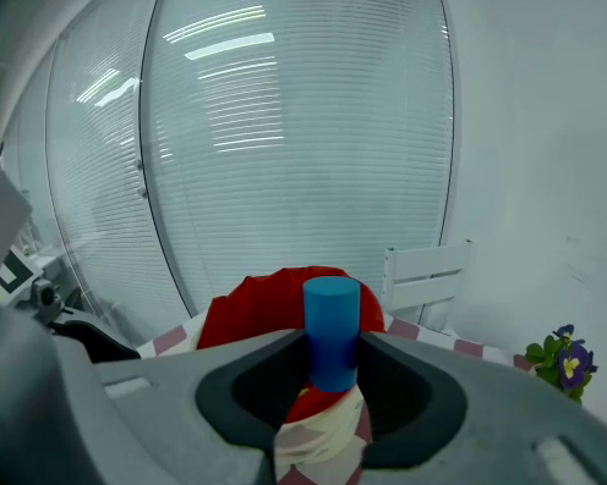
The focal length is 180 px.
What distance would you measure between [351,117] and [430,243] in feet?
1.699

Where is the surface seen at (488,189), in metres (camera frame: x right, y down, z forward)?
(0.648, -0.194, 0.445)

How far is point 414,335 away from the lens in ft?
1.071

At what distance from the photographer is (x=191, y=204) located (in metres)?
0.630

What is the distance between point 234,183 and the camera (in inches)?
23.17

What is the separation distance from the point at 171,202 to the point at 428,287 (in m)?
1.007

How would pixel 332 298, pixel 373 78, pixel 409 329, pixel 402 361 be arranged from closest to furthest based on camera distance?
pixel 402 361
pixel 332 298
pixel 409 329
pixel 373 78

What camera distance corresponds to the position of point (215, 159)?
1.850 feet

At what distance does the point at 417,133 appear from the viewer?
0.459 metres

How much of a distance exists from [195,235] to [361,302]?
69.8 centimetres

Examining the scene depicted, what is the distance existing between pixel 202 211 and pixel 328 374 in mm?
684

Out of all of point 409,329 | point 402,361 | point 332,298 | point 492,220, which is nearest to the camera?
point 402,361

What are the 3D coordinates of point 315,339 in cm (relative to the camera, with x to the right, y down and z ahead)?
(0.5, 5.3, 9.4)

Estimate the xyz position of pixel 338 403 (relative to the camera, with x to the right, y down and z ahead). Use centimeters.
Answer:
(1.9, 10.9, 9.9)

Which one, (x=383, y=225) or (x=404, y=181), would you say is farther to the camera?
(x=383, y=225)

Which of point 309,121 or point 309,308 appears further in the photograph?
point 309,121

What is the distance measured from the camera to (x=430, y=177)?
503 millimetres

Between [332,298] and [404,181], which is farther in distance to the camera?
[404,181]

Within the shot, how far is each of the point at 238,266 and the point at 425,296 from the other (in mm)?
723

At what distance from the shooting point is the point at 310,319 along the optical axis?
96 millimetres

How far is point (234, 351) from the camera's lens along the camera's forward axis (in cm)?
7.1

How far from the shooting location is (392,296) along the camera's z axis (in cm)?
57.1

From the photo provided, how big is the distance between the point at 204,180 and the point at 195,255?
300 mm
